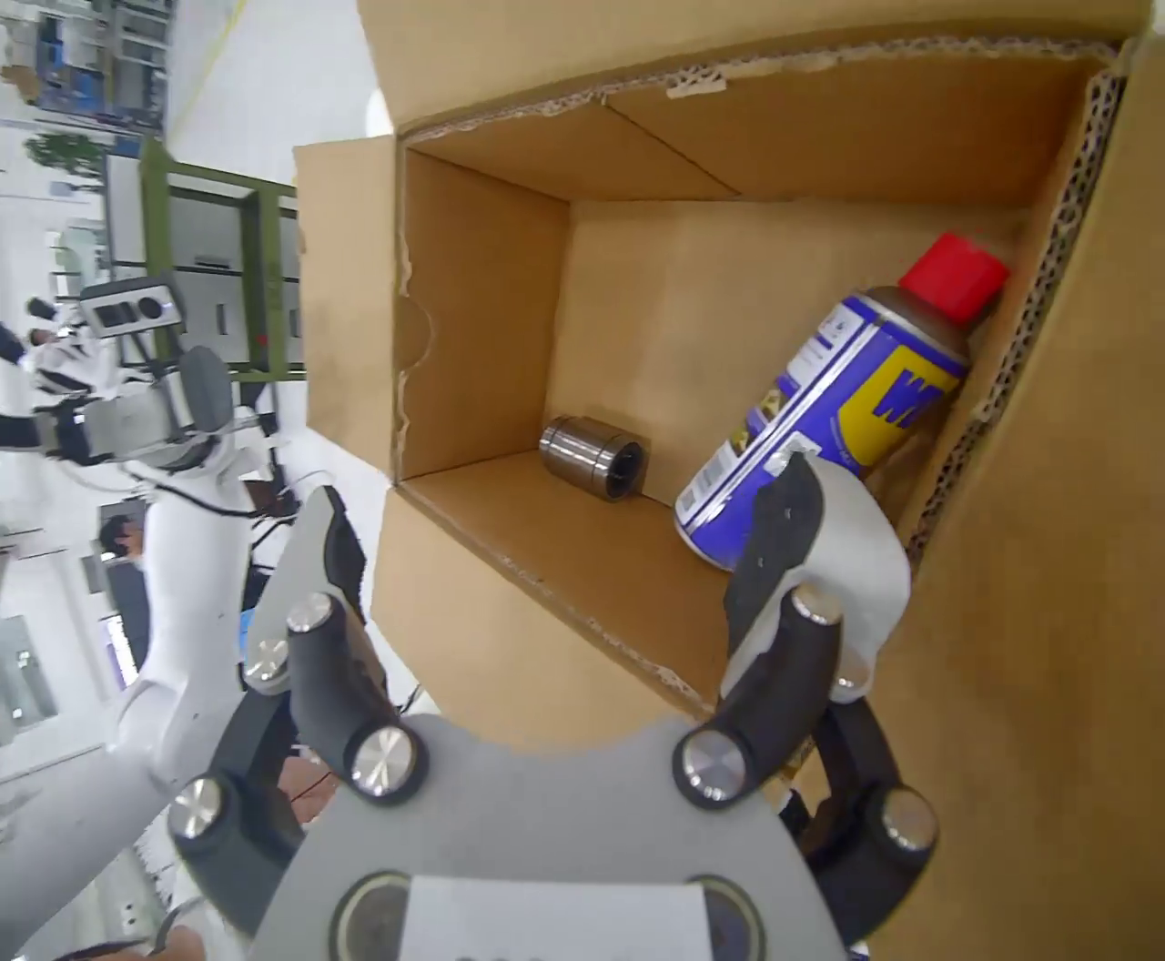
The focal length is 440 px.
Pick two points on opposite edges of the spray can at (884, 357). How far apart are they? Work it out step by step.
Actual size ≈ 19.7 cm
Edges: (692, 548), (990, 254)
Size in the image = sqrt((990 - 692)^2 + (548 - 254)^2) = 419 px
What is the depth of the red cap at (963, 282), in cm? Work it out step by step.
Actual size ≈ 3.3 cm
Edges: (923, 255), (989, 300)
Size in the image = sqrt((989 - 923)^2 + (300 - 255)^2) = 80 px
Depth = focal length * actual size / size in the image = 440 * 3.3 / 80 = 18.1 cm
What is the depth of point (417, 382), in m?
0.313
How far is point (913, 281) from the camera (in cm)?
18.0
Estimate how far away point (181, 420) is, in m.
0.305
